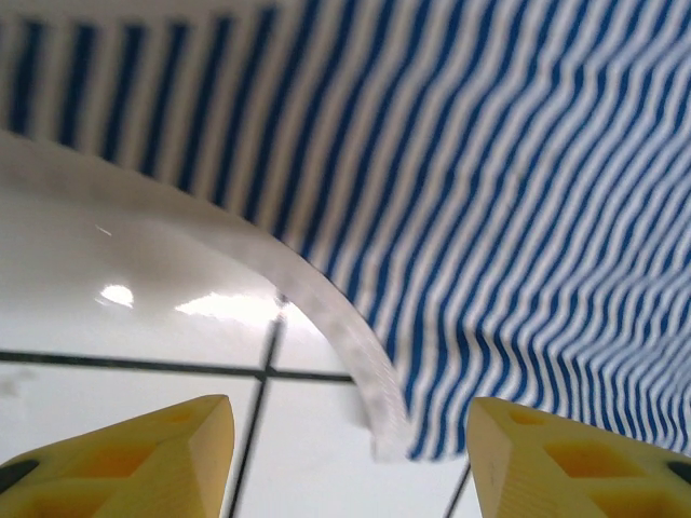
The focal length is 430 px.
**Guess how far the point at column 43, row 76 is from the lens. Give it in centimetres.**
9.6 centimeters.

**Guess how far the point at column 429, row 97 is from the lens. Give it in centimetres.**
12.3 centimeters.

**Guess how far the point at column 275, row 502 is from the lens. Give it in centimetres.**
16.0 centimeters.

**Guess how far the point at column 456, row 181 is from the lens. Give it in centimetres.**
13.6 centimeters.

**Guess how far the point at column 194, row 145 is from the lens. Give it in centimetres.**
11.0 centimeters.

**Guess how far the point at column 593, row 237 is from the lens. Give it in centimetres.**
16.0 centimeters.

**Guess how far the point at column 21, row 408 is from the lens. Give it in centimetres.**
12.0 centimeters.

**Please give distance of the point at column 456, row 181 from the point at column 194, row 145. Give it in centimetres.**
7.9 centimeters.

